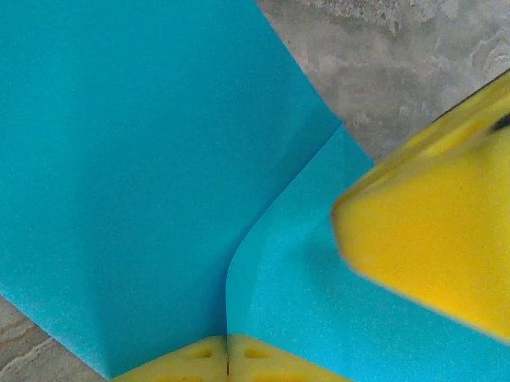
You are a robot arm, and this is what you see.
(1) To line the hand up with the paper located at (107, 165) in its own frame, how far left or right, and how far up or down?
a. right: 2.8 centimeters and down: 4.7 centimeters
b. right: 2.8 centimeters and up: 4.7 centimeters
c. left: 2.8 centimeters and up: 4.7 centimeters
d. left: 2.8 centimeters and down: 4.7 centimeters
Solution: c
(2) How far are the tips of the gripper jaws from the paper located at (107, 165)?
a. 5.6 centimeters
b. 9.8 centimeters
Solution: a
